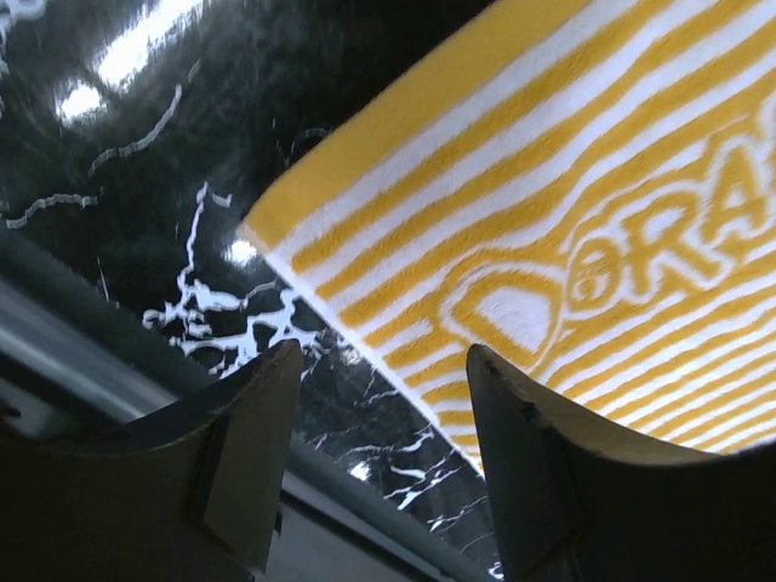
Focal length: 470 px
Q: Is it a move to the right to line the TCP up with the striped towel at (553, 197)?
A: yes
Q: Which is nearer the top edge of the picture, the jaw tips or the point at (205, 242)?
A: The point at (205, 242) is nearer the top of the picture than the jaw tips.
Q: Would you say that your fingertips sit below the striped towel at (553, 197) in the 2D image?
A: Yes.
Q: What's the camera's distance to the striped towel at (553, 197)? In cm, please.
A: About 17.9 cm from the camera.
